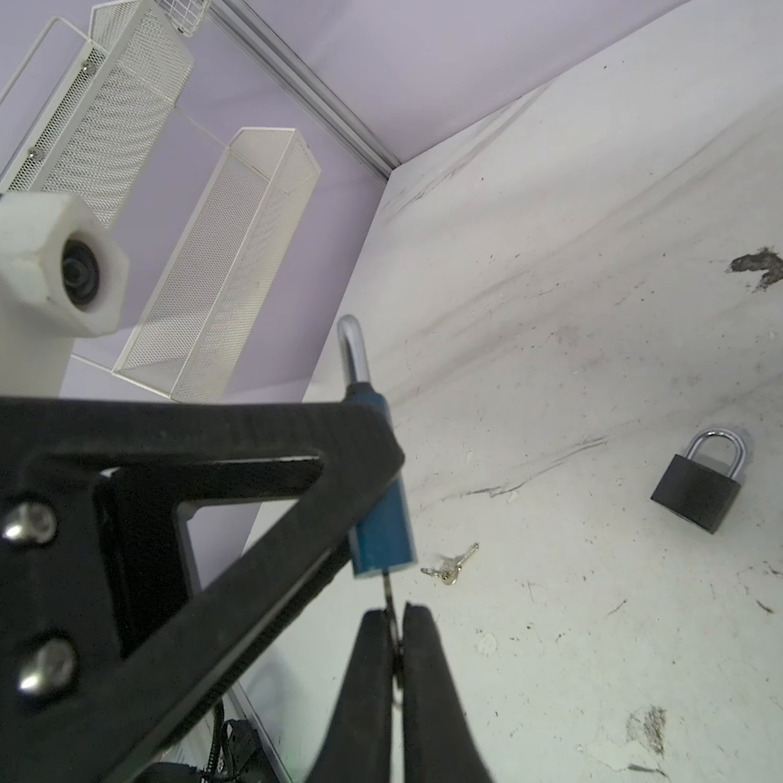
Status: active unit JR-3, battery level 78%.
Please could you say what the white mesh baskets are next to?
The white mesh baskets are next to a pale purple wall.
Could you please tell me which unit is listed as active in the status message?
The active unit is JR-3.
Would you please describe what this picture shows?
A black robotic gripper holds a blue padlock with a key in it above a scuffed white surface, where a black padlock and some small keys lie, with white mesh baskets by a pale purple wall.
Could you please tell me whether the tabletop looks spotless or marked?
The tabletop looks marked, with scuffs, specks and dark patches.
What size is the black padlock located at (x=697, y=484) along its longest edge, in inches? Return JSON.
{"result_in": 2.0}
